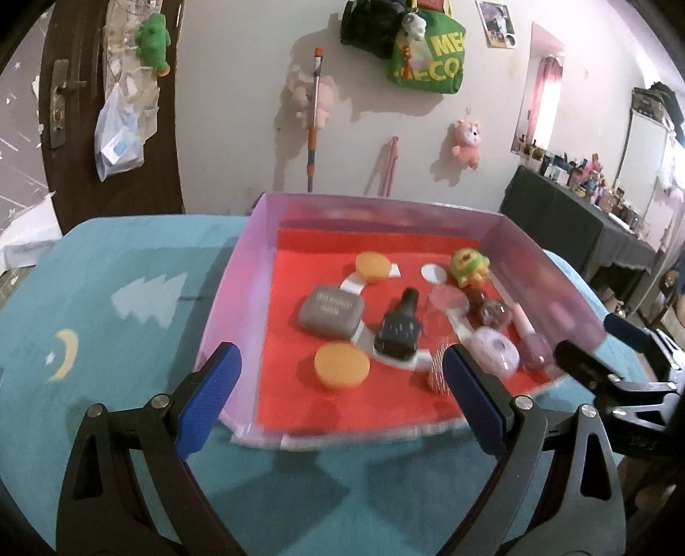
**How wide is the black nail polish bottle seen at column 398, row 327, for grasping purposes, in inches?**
1.3 inches.

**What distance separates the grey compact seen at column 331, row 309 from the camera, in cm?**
20.9 centimetres.

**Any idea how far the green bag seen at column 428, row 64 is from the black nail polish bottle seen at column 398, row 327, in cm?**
105.6 centimetres.

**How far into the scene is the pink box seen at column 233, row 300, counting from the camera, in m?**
0.167 metres.

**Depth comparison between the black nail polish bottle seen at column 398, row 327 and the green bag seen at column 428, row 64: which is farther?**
The green bag.

